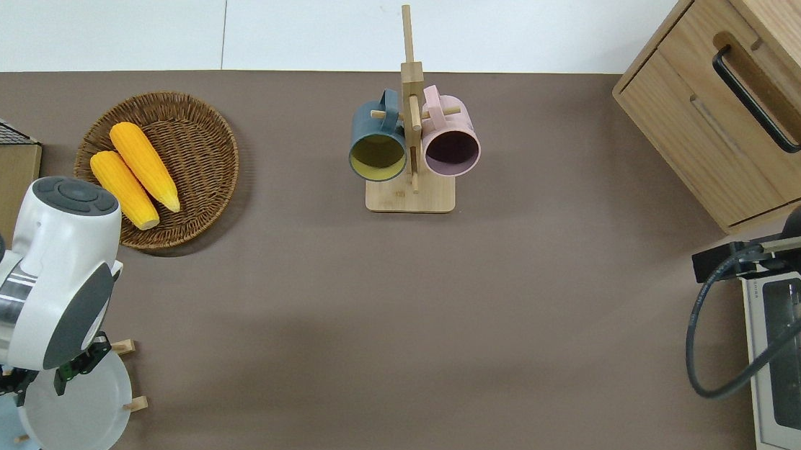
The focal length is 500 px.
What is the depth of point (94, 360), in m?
0.654
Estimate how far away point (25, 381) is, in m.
0.597
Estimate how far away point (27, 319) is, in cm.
40.8
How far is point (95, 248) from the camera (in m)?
0.466
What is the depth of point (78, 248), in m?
0.448
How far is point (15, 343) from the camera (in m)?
0.408
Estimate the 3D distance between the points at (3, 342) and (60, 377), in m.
0.295
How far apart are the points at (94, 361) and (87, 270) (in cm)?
26.7
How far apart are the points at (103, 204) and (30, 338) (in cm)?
13.4
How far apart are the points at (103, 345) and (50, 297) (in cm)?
26.5
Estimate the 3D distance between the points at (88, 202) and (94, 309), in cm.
10.0
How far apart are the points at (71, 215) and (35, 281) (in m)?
0.065
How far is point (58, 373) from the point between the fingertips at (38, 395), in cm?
4.1
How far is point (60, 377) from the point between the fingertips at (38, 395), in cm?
4.3
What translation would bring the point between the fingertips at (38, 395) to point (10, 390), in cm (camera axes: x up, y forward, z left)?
2.0, -5.1, -0.6
